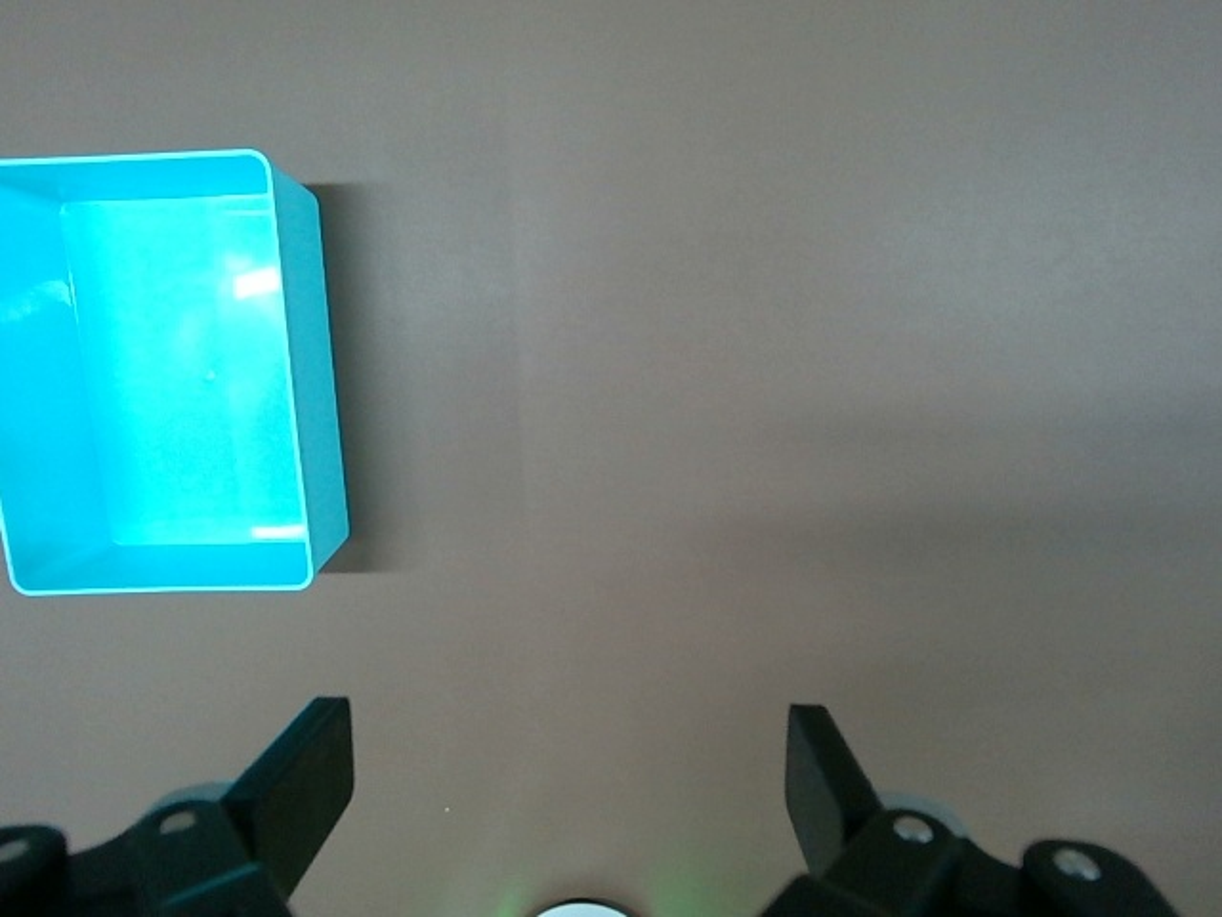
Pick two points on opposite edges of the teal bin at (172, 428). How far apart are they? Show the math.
True size ≈ 32.6 cm
Edge pixels: (165, 154), (175, 590)
Apparent size = √((175 − 165)² + (590 − 154)²) = 436 px
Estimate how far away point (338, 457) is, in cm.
64.0
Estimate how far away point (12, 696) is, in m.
0.697
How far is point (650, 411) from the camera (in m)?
0.634
